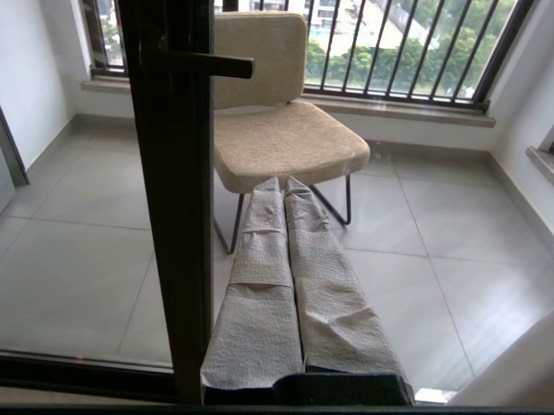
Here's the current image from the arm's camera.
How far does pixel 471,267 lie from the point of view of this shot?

1.640 m, roughly.

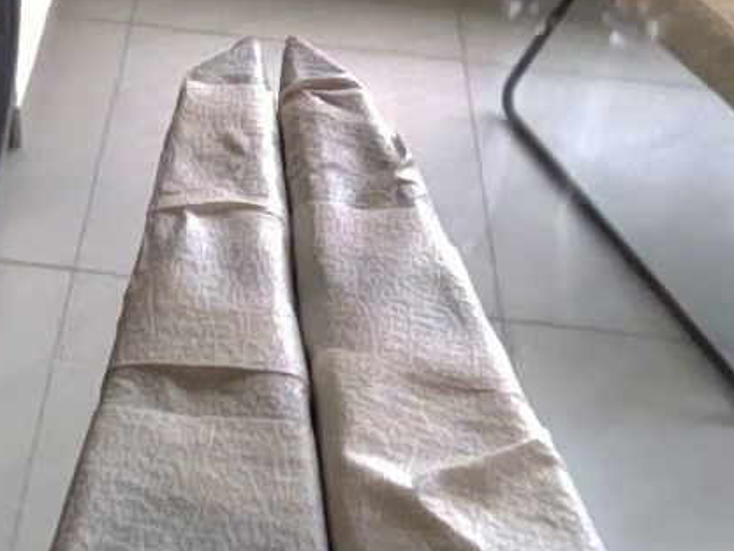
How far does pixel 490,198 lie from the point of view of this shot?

1.784 m, roughly.

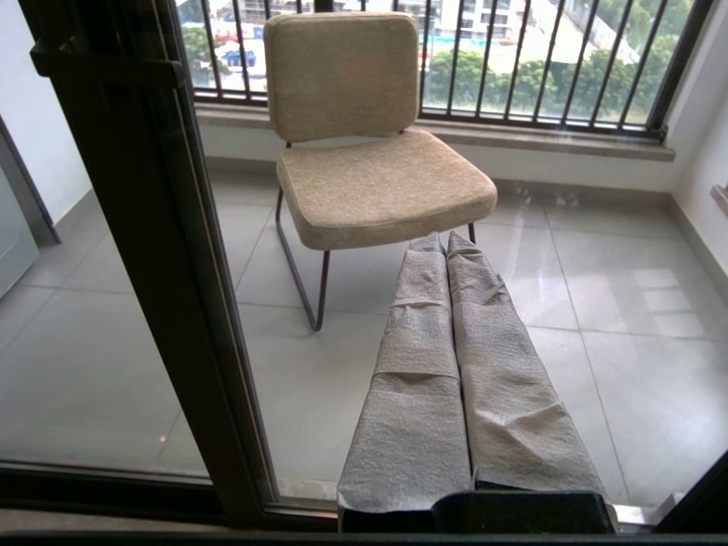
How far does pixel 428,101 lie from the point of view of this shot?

2.117 m, roughly.

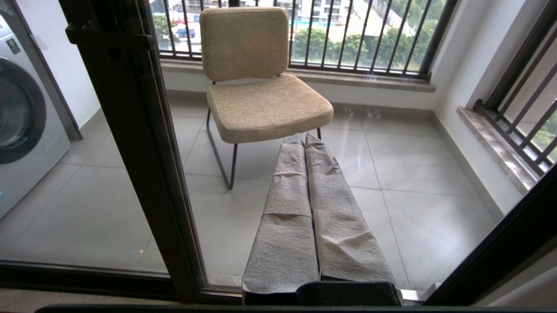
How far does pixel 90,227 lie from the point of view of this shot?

1.354 m, roughly.

